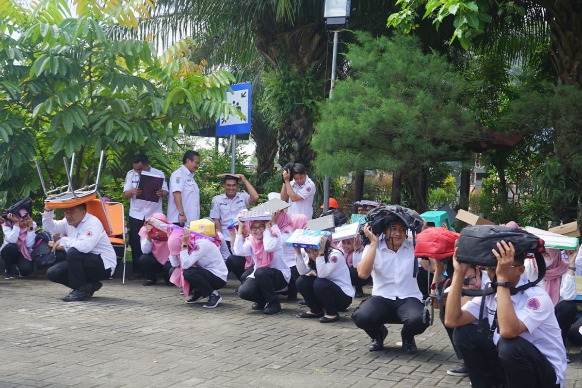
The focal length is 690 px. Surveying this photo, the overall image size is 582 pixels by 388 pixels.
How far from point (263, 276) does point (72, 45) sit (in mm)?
4740

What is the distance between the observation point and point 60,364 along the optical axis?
563 cm

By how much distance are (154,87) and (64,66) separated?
148cm

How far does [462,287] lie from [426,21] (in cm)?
822

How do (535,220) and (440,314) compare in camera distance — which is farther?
(535,220)

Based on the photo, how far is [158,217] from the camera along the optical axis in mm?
9602

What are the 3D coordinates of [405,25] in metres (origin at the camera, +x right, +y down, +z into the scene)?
(1.55, -2.29, 9.45)

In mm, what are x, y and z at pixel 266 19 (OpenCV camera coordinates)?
(-462, -3286, 13078)

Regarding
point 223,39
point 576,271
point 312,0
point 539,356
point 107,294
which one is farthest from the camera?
point 223,39

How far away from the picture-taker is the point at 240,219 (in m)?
8.55

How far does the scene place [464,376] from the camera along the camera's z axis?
5738 millimetres

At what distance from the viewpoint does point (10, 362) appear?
5652 mm

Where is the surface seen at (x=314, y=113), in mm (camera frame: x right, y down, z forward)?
(438, -1526, 13195)

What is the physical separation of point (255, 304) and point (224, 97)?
12.5 ft

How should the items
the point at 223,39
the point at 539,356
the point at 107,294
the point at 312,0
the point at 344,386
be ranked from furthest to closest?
the point at 223,39, the point at 312,0, the point at 107,294, the point at 344,386, the point at 539,356

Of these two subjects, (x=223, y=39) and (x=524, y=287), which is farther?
(x=223, y=39)

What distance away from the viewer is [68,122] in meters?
10.3

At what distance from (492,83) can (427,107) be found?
442cm

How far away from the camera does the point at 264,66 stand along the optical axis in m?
17.0

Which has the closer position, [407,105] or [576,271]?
[576,271]

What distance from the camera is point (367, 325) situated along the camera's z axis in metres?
6.48

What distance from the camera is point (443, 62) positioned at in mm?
10297

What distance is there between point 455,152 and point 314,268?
3455mm
